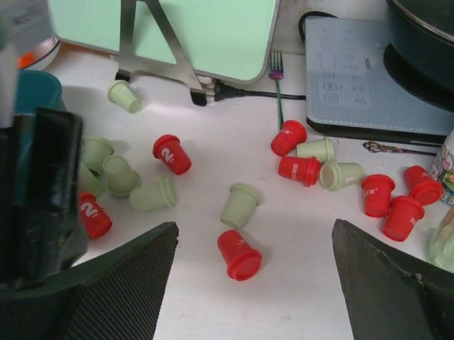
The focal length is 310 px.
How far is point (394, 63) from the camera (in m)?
0.438
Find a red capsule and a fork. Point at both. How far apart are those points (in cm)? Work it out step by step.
Red capsule: pixel (238, 254), depth ≈ 28.7 cm
Fork: pixel (277, 79), depth ≈ 49.9 cm
Gap across the image ≈ 24.3 cm
Depth gap = 49.9 - 28.7 = 21.2 cm
Straight-line distance = √(gap across the image² + depth gap²) = √(24.3² + 21.2²) = 32.2 cm
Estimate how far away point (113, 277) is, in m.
0.086
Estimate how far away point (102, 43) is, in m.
0.455
